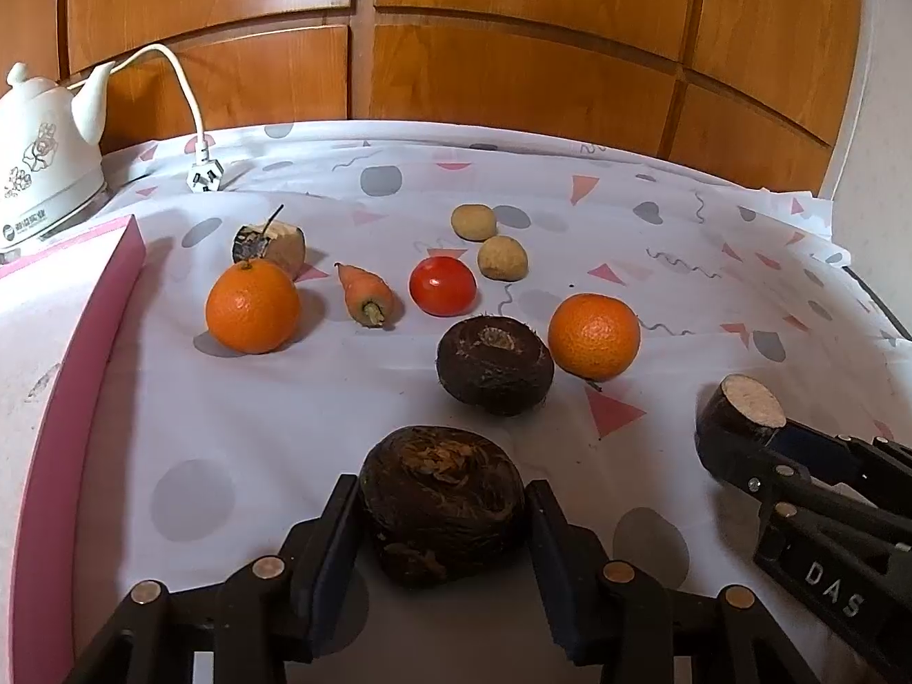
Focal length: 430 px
> Two claims: the cut stub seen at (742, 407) is to the left of the tomato seen at (443, 286), or the cut stub is to the right of the tomato seen at (443, 286), from the camera's view. Which direction appears in the false claim: right or left?
Left.
> If a tool must reach the tomato seen at (443, 286) from the side not facing the cut stub, is that left or right, from the camera's view?
Left.
